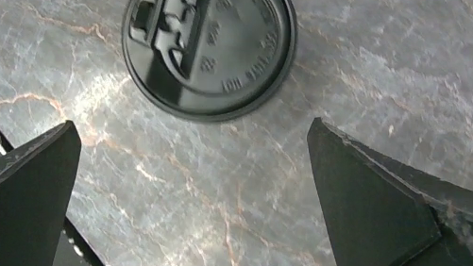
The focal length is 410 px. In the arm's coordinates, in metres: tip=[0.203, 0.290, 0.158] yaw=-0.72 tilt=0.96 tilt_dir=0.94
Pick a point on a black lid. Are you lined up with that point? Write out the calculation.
Black lid: pixel (209, 31)
Going straight down, the gripper lands at: (207, 126)
Gap right in the image ~ 0.001 m
Gap up in the image ~ 0.046 m
Image right, in the arm's axes = (cos(yaw), sin(yaw)) = (cos(-0.72), sin(-0.72)) = (0.752, -0.659)
Image up, in the arm's axes = (-sin(yaw), cos(yaw)) = (0.659, 0.752)
Move = gap right * image right + gap up * image up = 0.001 * (0.752, -0.659) + 0.046 * (0.659, 0.752) = (0.031, 0.034) m
Target = tip + move = (0.203, 0.290) + (0.031, 0.034) = (0.234, 0.324) m
Distance to move = sqrt(0.031**2 + 0.034**2) = 0.046 m
Lined up (within 0.02 m)? 0.046 >= 0.02, so no
